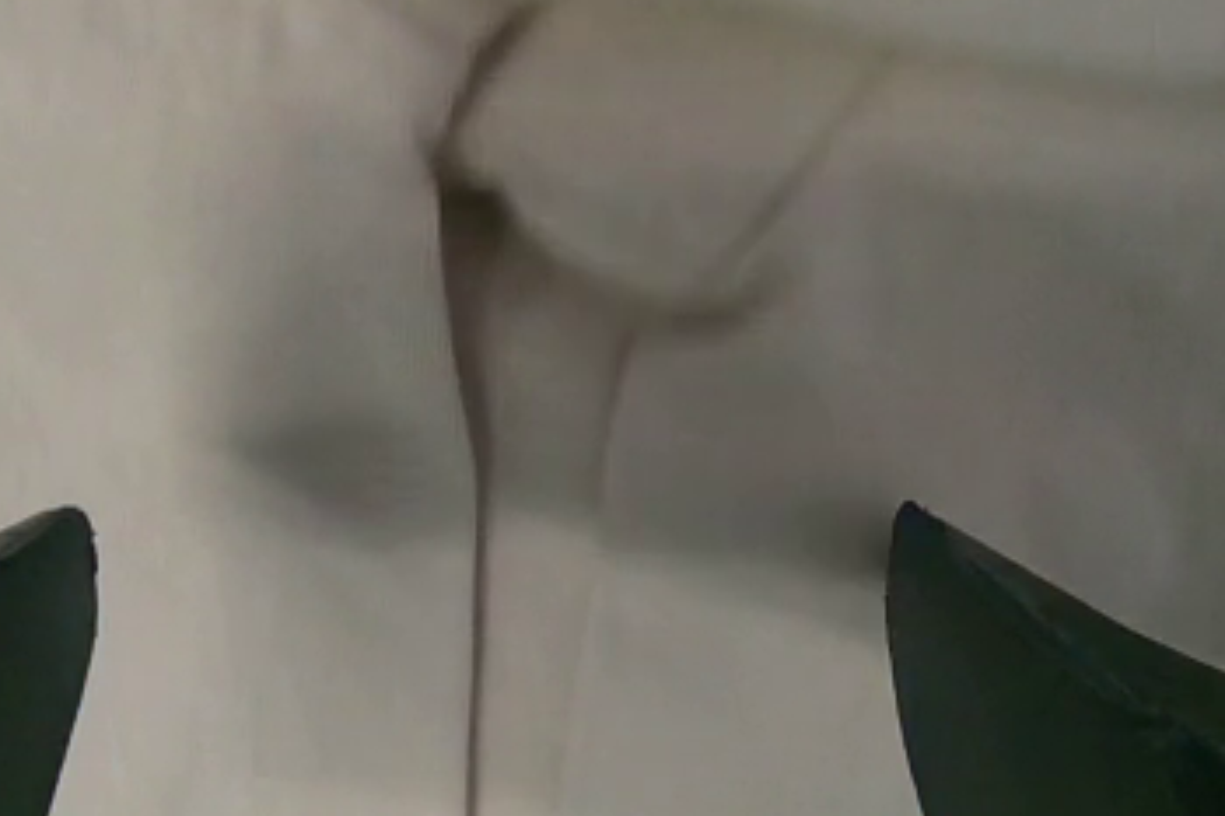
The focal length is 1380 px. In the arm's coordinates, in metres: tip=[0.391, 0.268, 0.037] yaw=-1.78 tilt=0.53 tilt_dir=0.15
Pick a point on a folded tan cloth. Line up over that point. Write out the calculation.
Folded tan cloth: at (505, 246)
Spot straight below the gripper: (520, 473)
Error right in the image ≈ -0.001 m
Error up in the image ≈ 0.028 m
Image right, in the arm's axes = (cos(yaw), sin(yaw)) = (cos(-1.78), sin(-1.78)) = (-0.208, -0.978)
Image up, in the arm's axes = (-sin(yaw), cos(yaw)) = (0.978, -0.208)
Move = error right × image right + error up × image up = -0.001 × (-0.208, -0.978) + 0.028 × (0.978, -0.208) = (0.028, -0.005) m
New position = tip + move = (0.391, 0.268) + (0.028, -0.005) = (0.419, 0.263) m
Length of the move = √(0.028² + (-0.005)²) = 0.028 m
Lined up already (within 0.02 m)? 0.028 ≥ 0.02, so no
